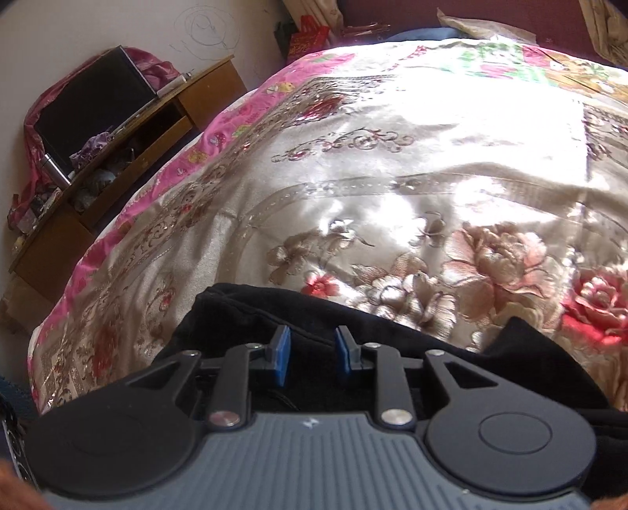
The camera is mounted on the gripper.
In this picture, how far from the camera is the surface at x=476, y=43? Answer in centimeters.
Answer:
The surface at x=476, y=43 sits about 55.9cm away.
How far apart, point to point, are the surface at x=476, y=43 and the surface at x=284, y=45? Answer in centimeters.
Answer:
~169.5cm
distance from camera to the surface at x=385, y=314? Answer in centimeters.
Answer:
The depth is 24.0cm.
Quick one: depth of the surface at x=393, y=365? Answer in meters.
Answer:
Approximately 0.080m.
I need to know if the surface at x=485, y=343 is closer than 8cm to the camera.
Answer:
nope
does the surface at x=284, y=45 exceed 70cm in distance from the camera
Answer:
yep
